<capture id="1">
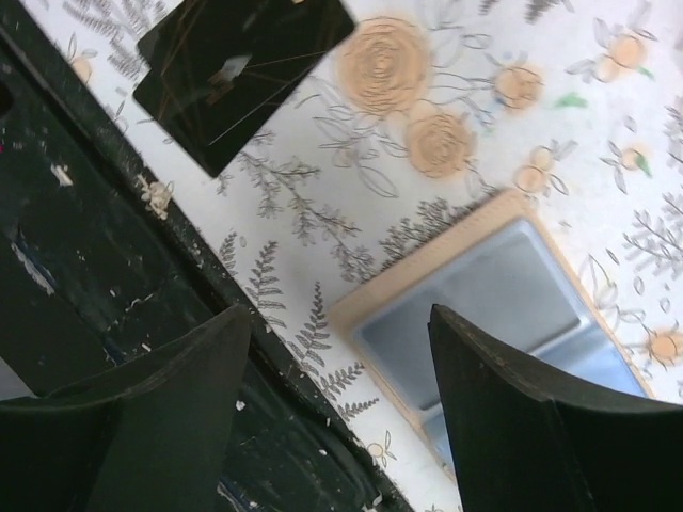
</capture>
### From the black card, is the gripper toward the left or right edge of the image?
right

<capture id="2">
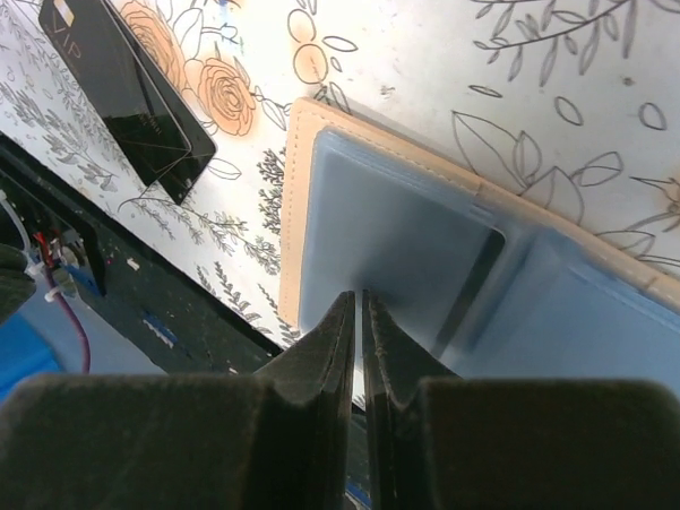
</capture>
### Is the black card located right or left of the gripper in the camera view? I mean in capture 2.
left

